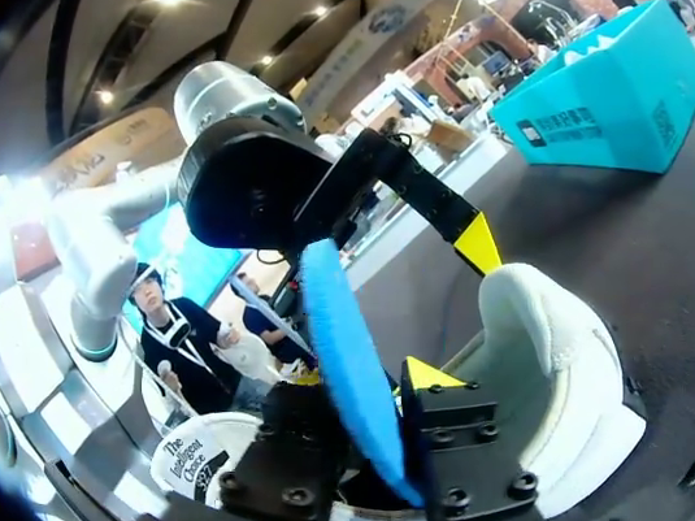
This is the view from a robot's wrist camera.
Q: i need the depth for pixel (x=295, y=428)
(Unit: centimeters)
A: About 6.9 cm.
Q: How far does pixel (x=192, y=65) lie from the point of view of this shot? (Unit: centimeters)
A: I'd estimate 394.1 cm.
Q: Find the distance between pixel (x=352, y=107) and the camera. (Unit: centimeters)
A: I'd estimate 595.1 cm.
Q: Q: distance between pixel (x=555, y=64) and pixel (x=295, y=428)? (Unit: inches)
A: About 28.7 in.
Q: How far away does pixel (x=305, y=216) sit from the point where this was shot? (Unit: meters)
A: Approximately 0.157 m.
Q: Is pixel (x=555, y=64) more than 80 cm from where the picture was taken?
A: no
